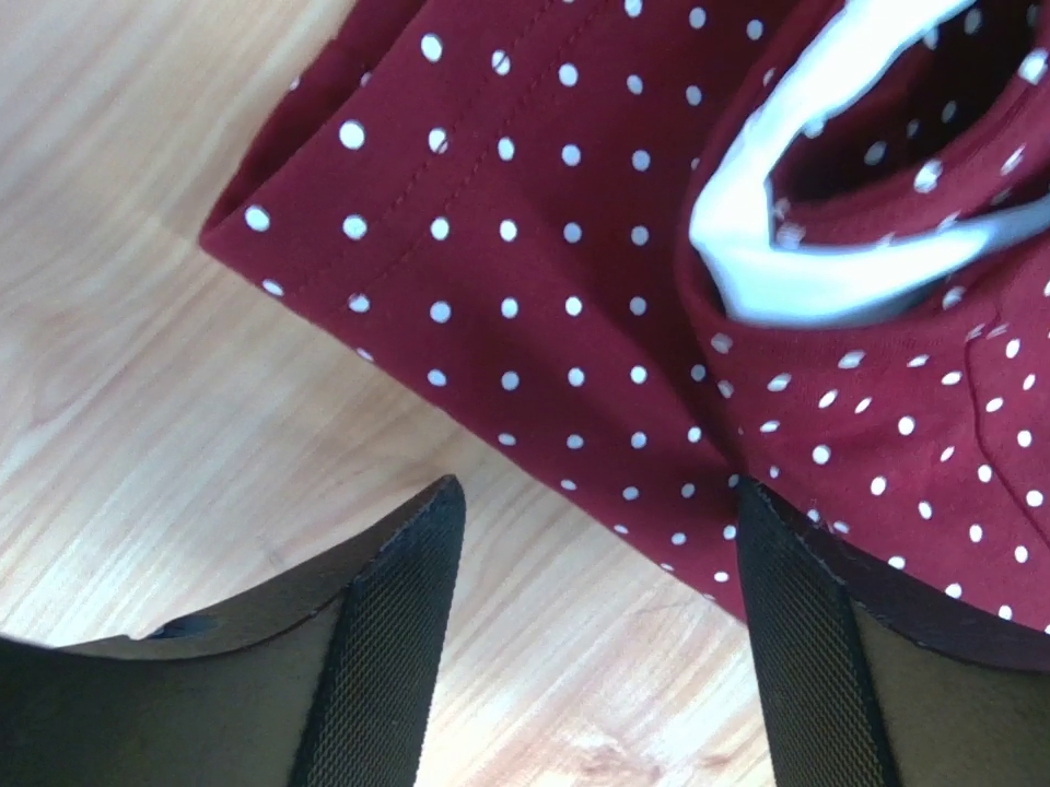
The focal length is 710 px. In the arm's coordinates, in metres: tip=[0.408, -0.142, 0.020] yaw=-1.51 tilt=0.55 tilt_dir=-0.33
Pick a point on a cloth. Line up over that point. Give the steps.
Cloth: at (1022, 435)
Spot straight below the gripper: (598, 490)
Error right in the image ≈ 0.095 m
Error up in the image ≈ 0.008 m
Image right, in the arm's axes = (cos(yaw), sin(yaw)) = (cos(-1.51), sin(-1.51)) = (0.061, -0.998)
Image up, in the arm's axes = (-sin(yaw), cos(yaw)) = (0.998, 0.061)
Move = error right * image right + error up * image up = 0.095 * (0.061, -0.998) + 0.008 * (0.998, 0.061) = (0.014, -0.094) m
Goal = tip + move = (0.408, -0.142) + (0.014, -0.094) = (0.422, -0.236) m
Length of the move = sqrt(0.014^2 + (-0.094)^2) = 0.095 m
Lined up to begin with (within 0.02 m)? 0.095 >= 0.02, so no
